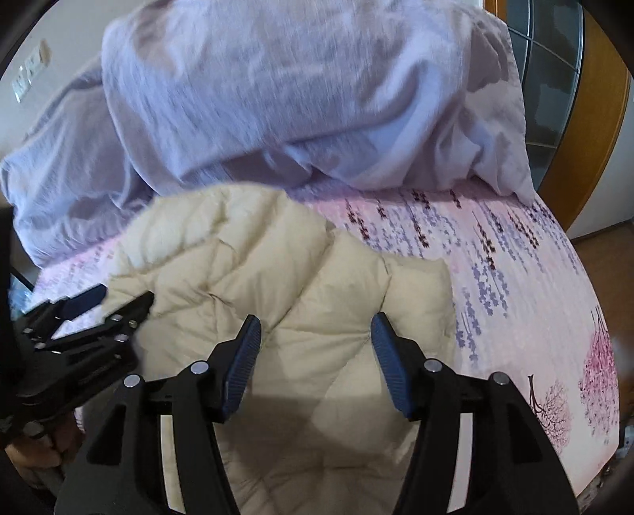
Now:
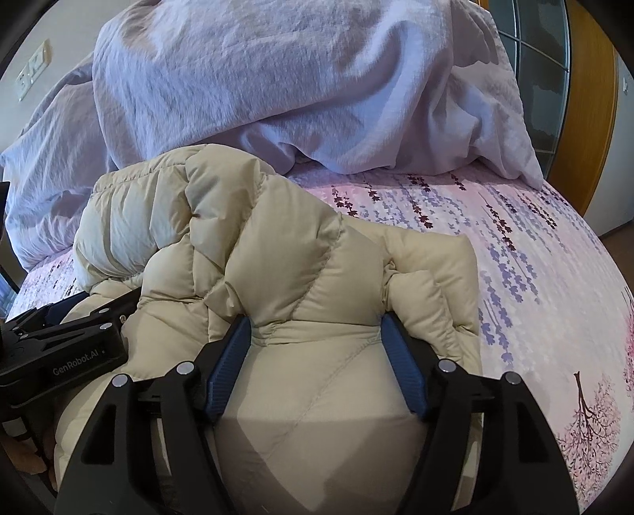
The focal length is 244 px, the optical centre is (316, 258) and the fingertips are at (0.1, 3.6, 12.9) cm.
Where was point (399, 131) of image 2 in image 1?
[408, 160]
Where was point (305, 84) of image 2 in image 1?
[329, 116]
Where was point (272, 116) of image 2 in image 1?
[296, 141]
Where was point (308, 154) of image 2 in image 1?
[326, 172]
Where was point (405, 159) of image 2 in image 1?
[411, 177]
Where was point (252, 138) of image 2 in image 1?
[275, 155]
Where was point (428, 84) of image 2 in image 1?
[440, 121]
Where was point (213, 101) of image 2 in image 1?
[241, 126]
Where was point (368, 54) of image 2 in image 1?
[388, 89]
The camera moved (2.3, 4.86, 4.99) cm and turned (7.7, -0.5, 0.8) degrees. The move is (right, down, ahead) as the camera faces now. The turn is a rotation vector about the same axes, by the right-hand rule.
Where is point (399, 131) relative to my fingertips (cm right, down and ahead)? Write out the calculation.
In image 1: (408, 160)
Lens distortion: too large to triangulate
Estimated depth ~ 21.0 cm
Right of the camera ~ 8.3 cm
Down from the camera ~ -12.6 cm
From the fingertips = (right, down, depth) - fingertips = (8.3, -12.6, 21.0) - (0.1, 3.6, 12.9) = (8.2, -16.2, 8.1) cm
Would the fingertips close on that exact spot? no
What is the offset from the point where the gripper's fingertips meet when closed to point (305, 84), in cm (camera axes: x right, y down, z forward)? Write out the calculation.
In image 1: (329, 116)
Lens distortion: too large to triangulate
Estimated depth ~ 18.6 cm
Right of the camera ~ -1.0 cm
Down from the camera ~ -16.2 cm
From the fingertips = (right, down, depth) - fingertips = (-1.0, -16.2, 18.6) - (0.1, 3.6, 12.9) = (-1.1, -19.8, 5.7) cm
Would the fingertips close on that exact spot? no
